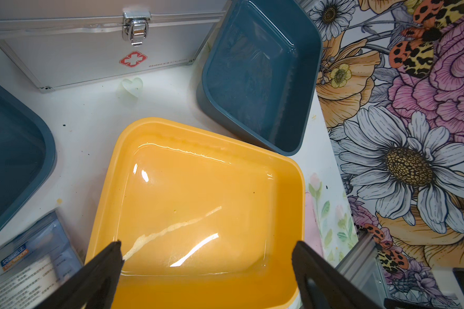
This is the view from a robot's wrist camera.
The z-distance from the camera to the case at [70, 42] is 187 millimetres.
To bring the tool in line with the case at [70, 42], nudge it left.
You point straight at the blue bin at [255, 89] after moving 113 millimetres right and 23 millimetres up.
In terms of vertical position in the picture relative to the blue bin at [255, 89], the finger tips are further down.
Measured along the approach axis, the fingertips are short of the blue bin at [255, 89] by 388 millimetres.
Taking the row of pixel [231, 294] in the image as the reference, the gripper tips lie above it.
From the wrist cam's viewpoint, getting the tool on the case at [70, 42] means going up.
